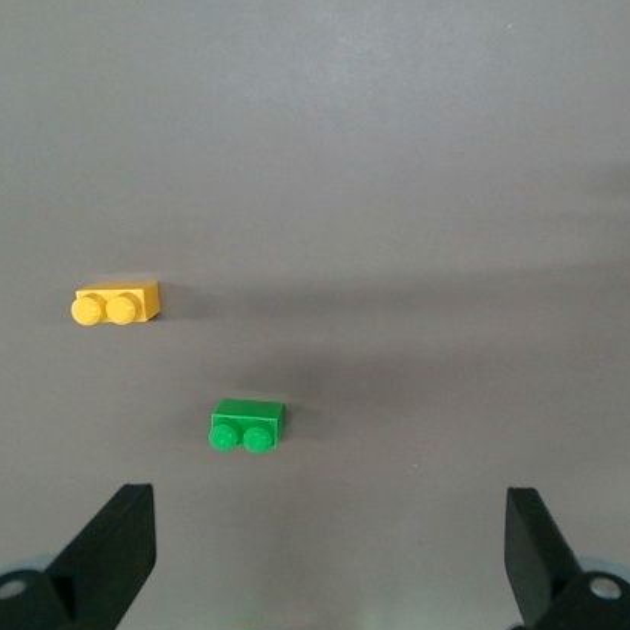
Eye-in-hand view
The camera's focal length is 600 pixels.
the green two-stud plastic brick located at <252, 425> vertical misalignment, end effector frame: 114 mm down
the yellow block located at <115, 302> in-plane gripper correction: 218 mm left, 5 mm up
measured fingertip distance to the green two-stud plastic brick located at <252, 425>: 416 mm
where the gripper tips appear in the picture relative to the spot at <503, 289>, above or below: below
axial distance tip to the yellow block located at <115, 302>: 364 mm
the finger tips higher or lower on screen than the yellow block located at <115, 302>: lower
